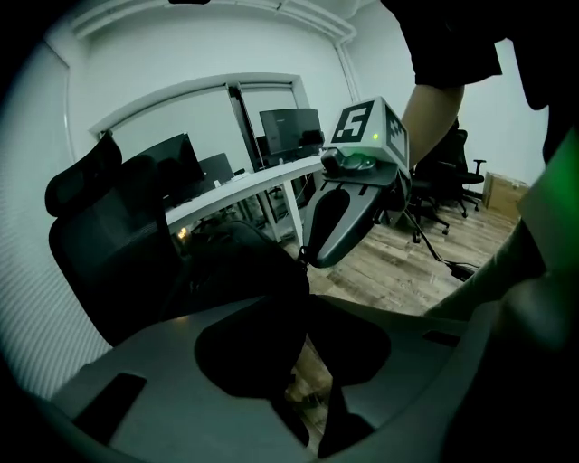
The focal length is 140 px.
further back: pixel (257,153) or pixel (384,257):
Pixel (257,153)
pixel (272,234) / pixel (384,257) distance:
125.0 centimeters
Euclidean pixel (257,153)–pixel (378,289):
181.6 centimeters
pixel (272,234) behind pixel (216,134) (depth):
54.9 centimeters
